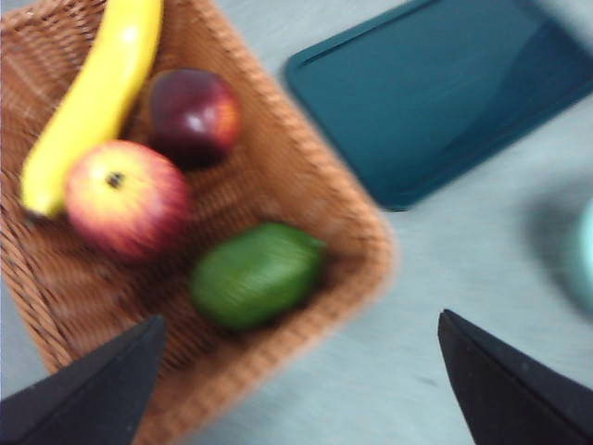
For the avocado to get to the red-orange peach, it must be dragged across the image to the left.
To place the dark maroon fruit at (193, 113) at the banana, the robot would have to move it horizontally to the left in the image.
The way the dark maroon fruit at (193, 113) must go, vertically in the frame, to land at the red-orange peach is down.
